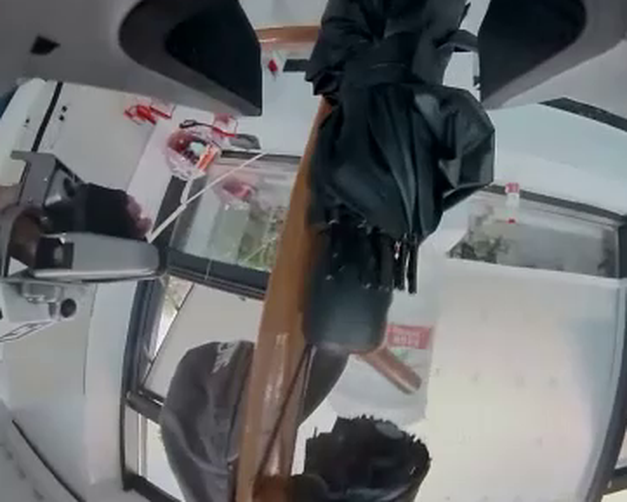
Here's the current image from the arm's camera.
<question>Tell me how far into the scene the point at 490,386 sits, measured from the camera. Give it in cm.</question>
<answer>95.2 centimetres.</answer>
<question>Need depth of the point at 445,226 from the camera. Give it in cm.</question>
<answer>54.6 centimetres.</answer>
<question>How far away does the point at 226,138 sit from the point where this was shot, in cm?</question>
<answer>126.6 centimetres.</answer>
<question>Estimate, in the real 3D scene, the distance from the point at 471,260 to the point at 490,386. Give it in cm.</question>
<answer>61.3 centimetres.</answer>
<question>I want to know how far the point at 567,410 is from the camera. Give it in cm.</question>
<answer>80.5 centimetres.</answer>
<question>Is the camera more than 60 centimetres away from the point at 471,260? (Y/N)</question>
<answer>Y.</answer>
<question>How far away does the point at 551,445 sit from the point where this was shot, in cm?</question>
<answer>79.0 centimetres.</answer>
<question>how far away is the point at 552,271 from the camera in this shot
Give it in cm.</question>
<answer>96.1 centimetres.</answer>
